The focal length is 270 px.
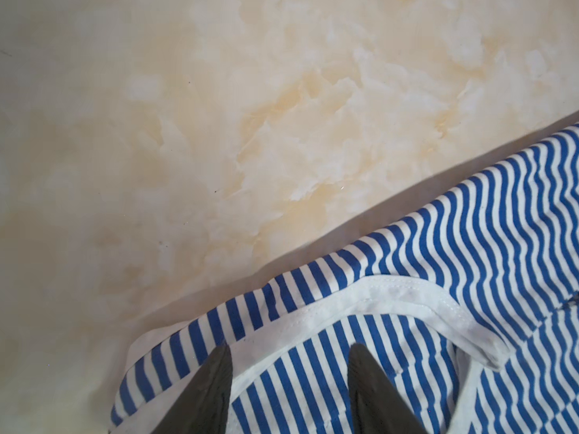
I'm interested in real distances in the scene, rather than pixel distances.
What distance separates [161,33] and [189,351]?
0.483 ft

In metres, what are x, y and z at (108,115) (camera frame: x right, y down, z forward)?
(-0.090, -0.047, 0.130)

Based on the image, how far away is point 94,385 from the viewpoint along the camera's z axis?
0.442 feet

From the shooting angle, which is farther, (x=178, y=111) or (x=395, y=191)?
(x=395, y=191)

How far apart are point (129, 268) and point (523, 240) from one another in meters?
0.233

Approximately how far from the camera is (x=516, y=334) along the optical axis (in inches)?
6.42

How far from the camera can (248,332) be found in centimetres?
13.0

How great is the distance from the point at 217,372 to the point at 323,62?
14.6cm

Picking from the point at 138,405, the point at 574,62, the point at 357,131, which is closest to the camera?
the point at 138,405

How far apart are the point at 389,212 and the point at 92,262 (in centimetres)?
16.1

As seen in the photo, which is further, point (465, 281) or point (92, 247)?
point (465, 281)

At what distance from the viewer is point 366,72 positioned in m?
0.151

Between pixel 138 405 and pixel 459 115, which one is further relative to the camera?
pixel 459 115

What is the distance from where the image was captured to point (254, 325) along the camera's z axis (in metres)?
0.131

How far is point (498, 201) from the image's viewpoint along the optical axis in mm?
164

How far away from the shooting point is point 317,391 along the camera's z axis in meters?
0.150

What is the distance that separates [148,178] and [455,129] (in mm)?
178

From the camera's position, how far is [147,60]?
0.132 meters

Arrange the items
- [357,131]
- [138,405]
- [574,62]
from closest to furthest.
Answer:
[138,405] → [357,131] → [574,62]

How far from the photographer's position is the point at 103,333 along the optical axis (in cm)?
13.4

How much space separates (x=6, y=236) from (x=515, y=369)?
29.6 cm

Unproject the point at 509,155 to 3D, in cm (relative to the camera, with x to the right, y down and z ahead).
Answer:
(13.9, -3.7, 16.9)

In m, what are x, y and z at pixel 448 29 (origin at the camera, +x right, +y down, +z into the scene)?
(0.095, -0.105, 0.158)
